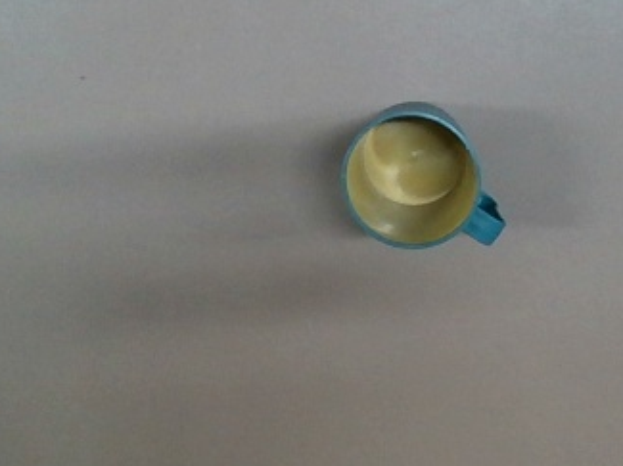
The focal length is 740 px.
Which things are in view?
A mug and a grey surface.
What's the depth to pixel <593, 426>?
556 mm from the camera.
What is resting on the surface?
A blue mug is on the grey surface.
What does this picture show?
A blue mug with a yellowish inside sits on a plain grey surface, seen from above.
how far between pixel <232, 165> and the cup at pixel <409, 177>
I'd say 127 mm.
Depth to the cup at pixel <409, 177>, please.
That's 523 mm.
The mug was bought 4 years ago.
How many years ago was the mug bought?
The mug was bought 4 years ago.
